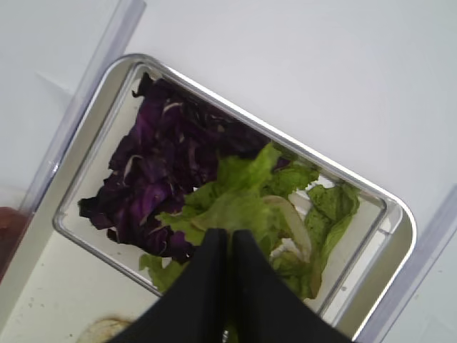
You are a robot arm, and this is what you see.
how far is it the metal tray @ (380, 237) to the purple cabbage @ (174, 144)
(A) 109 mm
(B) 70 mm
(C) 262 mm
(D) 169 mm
D
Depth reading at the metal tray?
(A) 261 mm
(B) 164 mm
A
